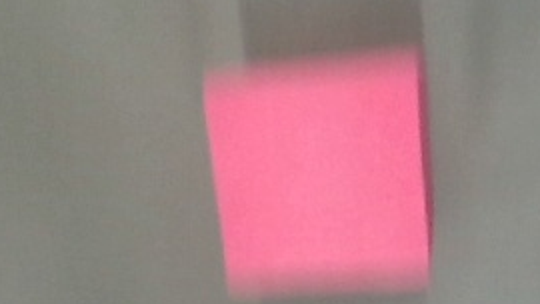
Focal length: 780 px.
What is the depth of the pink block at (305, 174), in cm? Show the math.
Actual size ≈ 6.1 cm
Opposite edges: (214, 178), (424, 169)
Size in the image = √((424 − 214)² + (178 − 169)²) = 210 px
Depth = focal length × actual size ÷ size in the image = 780 × 6.1 ÷ 210 = 22.7 cm
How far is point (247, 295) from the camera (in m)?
0.30
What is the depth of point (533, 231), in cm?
27.8
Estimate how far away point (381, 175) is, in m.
0.22
